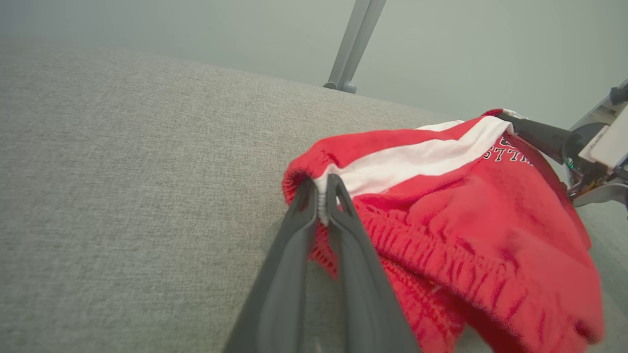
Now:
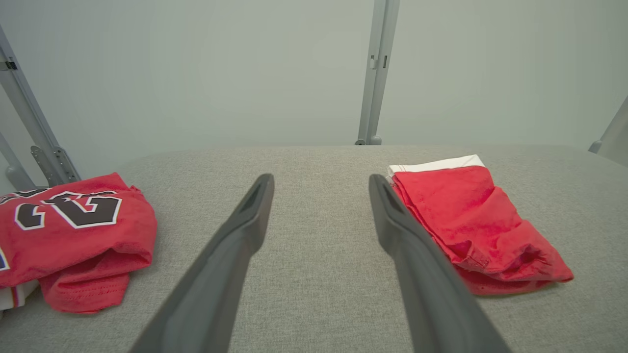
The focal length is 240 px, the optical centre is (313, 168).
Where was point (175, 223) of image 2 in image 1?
out of view
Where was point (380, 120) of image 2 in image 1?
[362, 63]
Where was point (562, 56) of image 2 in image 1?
[575, 38]
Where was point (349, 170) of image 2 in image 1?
[328, 135]
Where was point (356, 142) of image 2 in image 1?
[326, 84]
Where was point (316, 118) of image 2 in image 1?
[277, 37]
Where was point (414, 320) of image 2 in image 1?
on the gripper
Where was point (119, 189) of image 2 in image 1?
out of view
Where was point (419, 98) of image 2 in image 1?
[417, 44]
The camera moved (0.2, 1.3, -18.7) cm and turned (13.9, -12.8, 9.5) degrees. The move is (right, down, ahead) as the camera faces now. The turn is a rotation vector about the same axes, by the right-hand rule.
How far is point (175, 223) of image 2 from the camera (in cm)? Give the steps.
Match in image 1: out of view, so can't triangulate
Depth by eye ≈ 29.0 cm
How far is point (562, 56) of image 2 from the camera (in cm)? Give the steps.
Match in image 1: (575, 38)
Lens distortion: too large to triangulate
Depth by eye ≈ 71.6 cm
